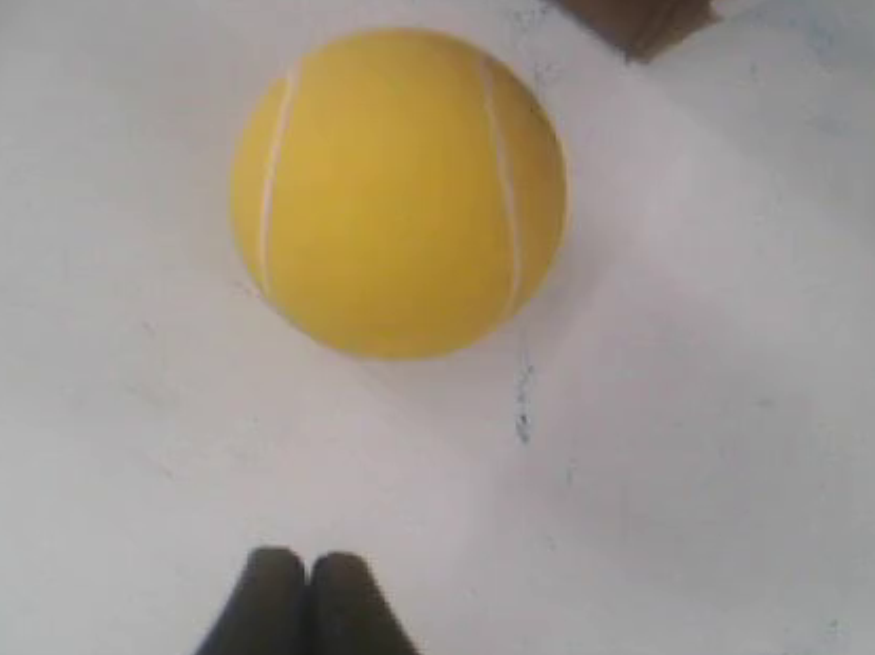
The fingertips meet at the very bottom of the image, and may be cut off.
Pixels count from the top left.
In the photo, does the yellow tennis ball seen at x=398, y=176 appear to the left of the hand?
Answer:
nope
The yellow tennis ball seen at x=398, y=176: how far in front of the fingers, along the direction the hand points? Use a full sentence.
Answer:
The forward offset of the yellow tennis ball seen at x=398, y=176 from the gripper's fingertips along the tool axis is 0.058 metres.
